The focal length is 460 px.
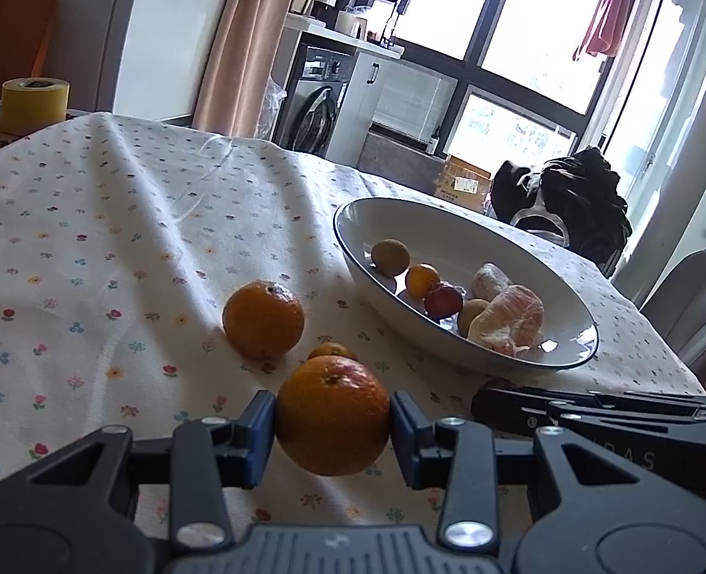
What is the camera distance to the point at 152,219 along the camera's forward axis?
273mm

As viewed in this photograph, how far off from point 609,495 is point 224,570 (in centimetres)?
6.2

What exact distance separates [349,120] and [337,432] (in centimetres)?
243.1

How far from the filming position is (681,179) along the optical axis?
1075mm

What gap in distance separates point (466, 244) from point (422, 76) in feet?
8.74

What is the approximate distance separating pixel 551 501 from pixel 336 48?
2.01 metres

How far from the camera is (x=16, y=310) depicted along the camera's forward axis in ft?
0.59

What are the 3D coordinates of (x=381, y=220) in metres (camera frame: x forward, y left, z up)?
(0.360, -0.023, 0.053)

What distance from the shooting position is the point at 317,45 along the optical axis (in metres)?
1.61

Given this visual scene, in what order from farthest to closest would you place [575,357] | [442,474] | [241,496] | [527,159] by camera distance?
1. [527,159]
2. [575,357]
3. [241,496]
4. [442,474]

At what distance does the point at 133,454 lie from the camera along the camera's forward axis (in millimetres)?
85

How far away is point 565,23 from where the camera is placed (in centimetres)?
220.0

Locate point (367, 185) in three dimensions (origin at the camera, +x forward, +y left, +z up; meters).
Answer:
(0.520, -0.017, 0.118)

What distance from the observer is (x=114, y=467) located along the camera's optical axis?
0.237 ft

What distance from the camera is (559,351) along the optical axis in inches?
11.45

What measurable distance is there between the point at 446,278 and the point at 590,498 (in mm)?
299

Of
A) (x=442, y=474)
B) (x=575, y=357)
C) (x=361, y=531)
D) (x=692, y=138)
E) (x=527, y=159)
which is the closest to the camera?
(x=361, y=531)

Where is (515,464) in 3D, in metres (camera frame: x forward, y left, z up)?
(0.090, -0.036, -0.039)

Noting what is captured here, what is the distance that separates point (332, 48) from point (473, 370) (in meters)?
1.82

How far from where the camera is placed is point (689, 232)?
110.8 centimetres

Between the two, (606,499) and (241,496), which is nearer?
(606,499)

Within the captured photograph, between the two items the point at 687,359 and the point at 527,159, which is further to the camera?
the point at 527,159

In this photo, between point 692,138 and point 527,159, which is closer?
point 692,138
